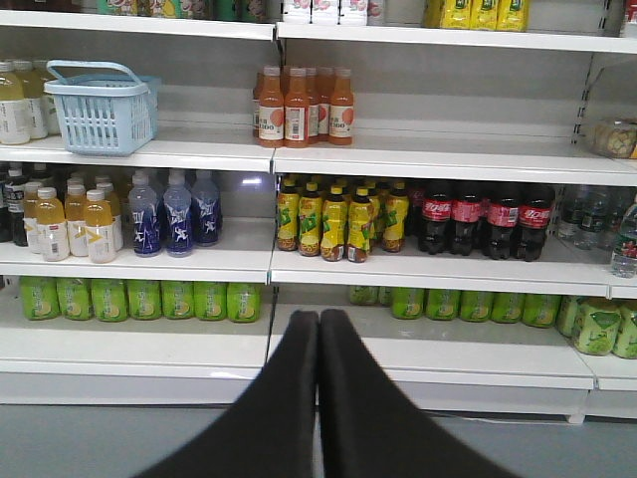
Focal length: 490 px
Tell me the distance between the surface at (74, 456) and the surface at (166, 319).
About 16.8 inches
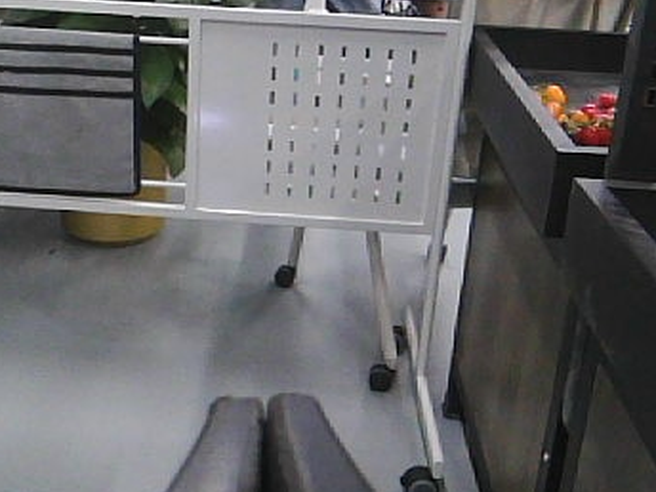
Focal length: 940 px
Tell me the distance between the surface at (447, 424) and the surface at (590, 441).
About 34.3 inches
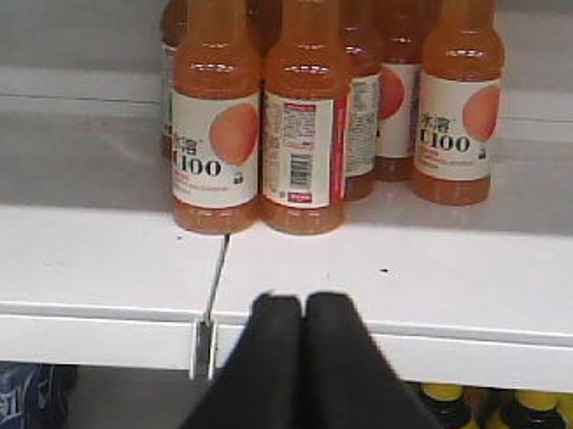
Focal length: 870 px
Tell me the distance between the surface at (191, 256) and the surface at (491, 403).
About 10.2 inches
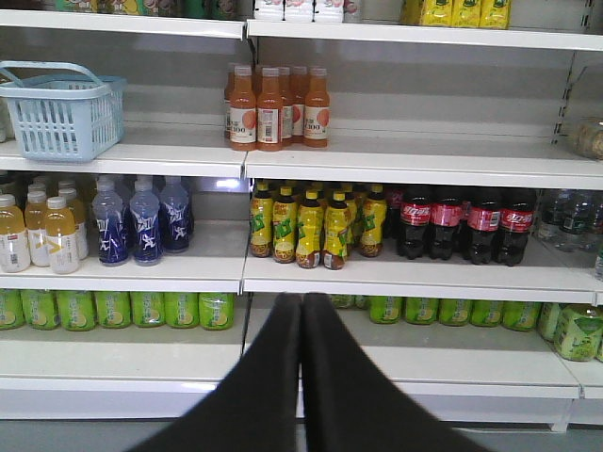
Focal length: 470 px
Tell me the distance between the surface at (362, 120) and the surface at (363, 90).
About 3.3 inches
